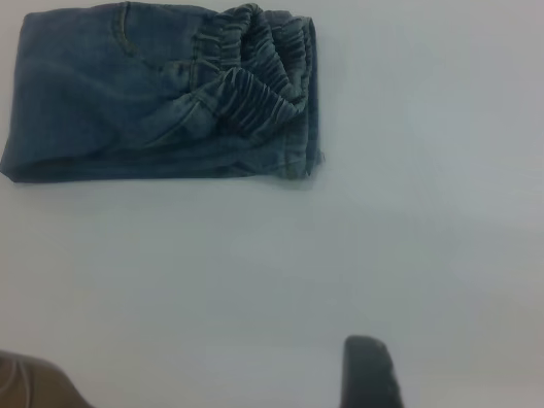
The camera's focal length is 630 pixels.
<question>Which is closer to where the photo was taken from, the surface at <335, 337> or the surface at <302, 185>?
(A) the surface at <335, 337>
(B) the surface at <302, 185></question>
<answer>(A) the surface at <335, 337></answer>
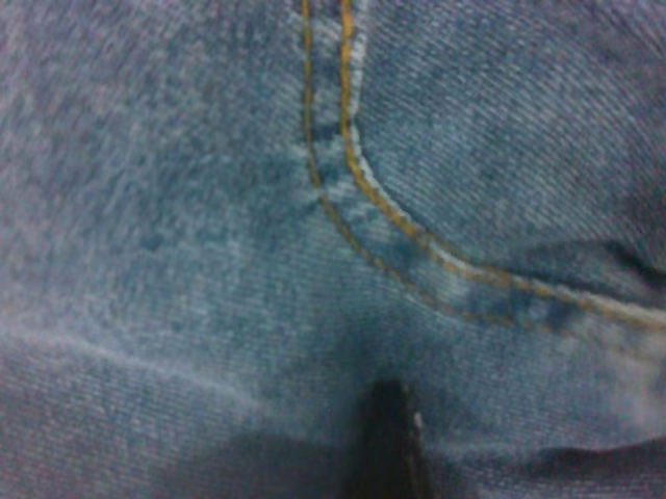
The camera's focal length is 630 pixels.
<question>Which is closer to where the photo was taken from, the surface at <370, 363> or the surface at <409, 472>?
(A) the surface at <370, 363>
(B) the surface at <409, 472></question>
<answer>(B) the surface at <409, 472></answer>
